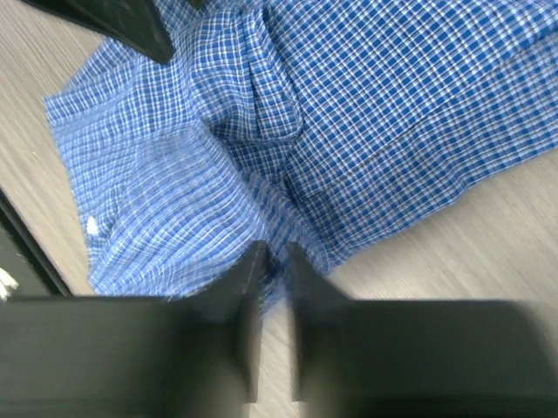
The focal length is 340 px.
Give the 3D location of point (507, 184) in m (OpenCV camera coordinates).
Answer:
(0.142, -0.015, 0.212)

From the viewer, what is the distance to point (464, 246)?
0.223 m

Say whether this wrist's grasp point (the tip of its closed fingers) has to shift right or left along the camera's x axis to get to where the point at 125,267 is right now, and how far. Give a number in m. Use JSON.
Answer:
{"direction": "left", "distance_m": 0.092}

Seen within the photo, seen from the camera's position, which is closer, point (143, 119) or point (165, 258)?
point (165, 258)

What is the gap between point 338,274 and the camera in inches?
9.83

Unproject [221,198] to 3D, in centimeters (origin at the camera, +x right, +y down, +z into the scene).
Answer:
(-3.1, -0.6, 18.4)

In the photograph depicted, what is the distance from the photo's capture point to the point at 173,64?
236 millimetres

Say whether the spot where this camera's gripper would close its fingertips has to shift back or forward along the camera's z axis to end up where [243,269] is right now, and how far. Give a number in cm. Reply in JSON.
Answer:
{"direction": "back", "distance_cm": 4.2}

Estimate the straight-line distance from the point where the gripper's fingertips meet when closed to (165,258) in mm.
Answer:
71

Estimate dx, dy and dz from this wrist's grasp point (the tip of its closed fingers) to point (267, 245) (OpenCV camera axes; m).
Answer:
(-0.004, 0.000, 0.015)

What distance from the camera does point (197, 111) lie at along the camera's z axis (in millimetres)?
222

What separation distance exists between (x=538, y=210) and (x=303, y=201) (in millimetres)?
145

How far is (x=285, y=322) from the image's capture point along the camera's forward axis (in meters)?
0.267

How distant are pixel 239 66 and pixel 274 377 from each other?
0.236 m

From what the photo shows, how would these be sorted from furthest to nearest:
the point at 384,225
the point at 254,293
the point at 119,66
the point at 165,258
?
the point at 119,66 → the point at 384,225 → the point at 165,258 → the point at 254,293

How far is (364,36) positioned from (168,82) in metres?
0.135

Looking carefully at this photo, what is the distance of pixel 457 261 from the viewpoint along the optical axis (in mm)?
225

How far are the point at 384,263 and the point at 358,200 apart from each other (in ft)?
0.171

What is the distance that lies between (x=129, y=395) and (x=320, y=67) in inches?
8.56

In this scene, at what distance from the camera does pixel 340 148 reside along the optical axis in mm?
219

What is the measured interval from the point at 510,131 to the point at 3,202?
443 mm

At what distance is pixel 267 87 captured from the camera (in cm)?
21.5

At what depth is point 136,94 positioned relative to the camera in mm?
247

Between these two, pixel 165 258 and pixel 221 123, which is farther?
pixel 221 123

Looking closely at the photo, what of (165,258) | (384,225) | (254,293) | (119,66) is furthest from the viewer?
(119,66)

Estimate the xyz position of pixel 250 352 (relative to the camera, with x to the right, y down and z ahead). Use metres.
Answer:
(-0.008, 0.040, 0.094)

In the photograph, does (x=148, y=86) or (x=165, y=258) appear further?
(x=148, y=86)
